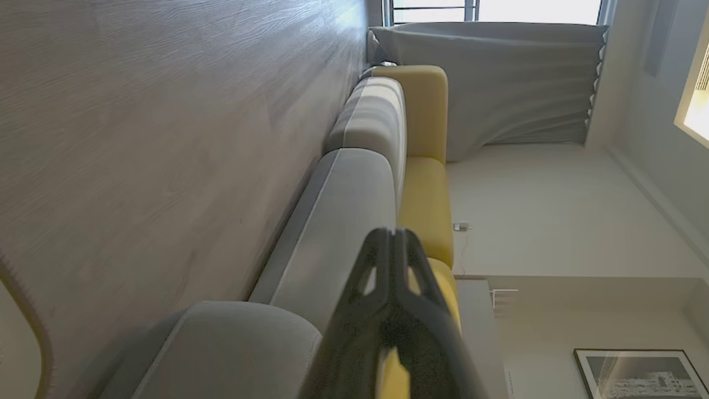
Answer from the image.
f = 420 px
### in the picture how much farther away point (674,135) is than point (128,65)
225cm

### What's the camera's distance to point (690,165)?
280cm

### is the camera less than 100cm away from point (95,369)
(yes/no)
Yes

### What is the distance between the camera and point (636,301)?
241cm

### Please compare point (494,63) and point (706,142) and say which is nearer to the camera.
Point (706,142)

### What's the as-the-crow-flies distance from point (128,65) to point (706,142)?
342cm

